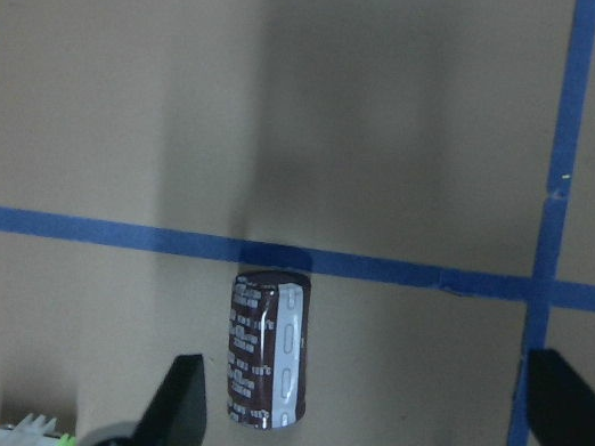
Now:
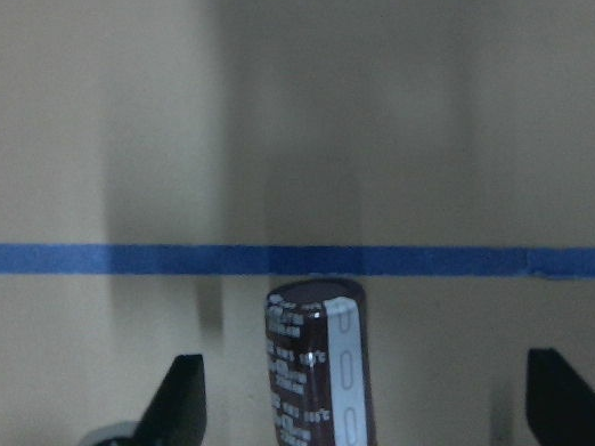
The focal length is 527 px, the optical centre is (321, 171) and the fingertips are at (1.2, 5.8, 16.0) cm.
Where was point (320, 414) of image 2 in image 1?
[264, 370]
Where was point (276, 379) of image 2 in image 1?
[234, 340]
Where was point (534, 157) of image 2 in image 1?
[459, 195]
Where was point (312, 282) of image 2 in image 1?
[273, 272]
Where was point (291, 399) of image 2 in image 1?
[243, 356]
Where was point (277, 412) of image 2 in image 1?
[231, 367]
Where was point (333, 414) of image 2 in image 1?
[273, 372]
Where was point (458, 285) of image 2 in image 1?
[384, 289]
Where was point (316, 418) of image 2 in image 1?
[260, 372]
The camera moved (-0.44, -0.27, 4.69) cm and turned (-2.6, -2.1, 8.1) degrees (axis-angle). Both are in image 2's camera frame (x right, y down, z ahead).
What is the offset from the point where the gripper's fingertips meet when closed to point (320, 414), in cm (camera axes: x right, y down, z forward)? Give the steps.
Same point in image 1: (264, 370)
Lens distortion: small
With the camera's turn undone = (264, 370) rotated by (2.6, 2.1, -8.1) degrees = (311, 347)
Shift in y = 347 − 414 = -67 px
Pixels from centre = 347 − 171 = 176 px
Depth = (focal length × move down − pixels from centre × move ahead) ÷ shift = (527 × (-0.27) − 176 × 4.69) ÷ (-67) = (-142.29 − 825.44) ÷ (-67) = -967.73 ÷ (-67) = 14.4 cm
Right of the camera = (x − centre x) × depth ÷ focal length = (320 − 321) × 14.4 ÷ 527 = 0.0 cm
Down from the camera = (y − centre y) × depth ÷ focal length = (414 − 171) × 14.4 ÷ 527 = 6.6 cm
From the fingertips = (right, down, depth) − fingertips = (0.0, 6.6, 14.4) − (1.2, 5.8, 16.0) = (-1.2, 0.8, -1.6) cm
Would closing now pinch that exact spot? yes
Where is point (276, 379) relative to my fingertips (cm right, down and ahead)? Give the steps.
Same point in image 1: (234, 340)
Lens distortion: small
With the camera's turn undone = (234, 340) rotated by (2.6, 2.1, -8.1) degrees = (277, 322)
Shift in y = 322 − 379 = -57 px
Pixels from centre = 322 − 171 = 151 px
Depth = (focal length × move down − pixels from centre × move ahead) ÷ shift = (527 × (-0.27) − 151 × 4.69) ÷ (-57) = (-142.29 − 708.19) ÷ (-57) = -850.48 ÷ (-57) = 14.9 cm
Right of the camera = (x − centre x) × depth ÷ focal length = (276 − 321) × 14.9 ÷ 527 = -1.3 cm
Down from the camera = (y − centre y) × depth ÷ focal length = (379 − 171) × 14.9 ÷ 527 = 5.9 cm
From the fingertips = (right, down, depth) − fingertips = (-1.3, 5.9, 14.9) − (1.2, 5.8, 16.0) = (-2.5, 0.1, -1.1) cm
Would closing now pinch that exact spot? maybe
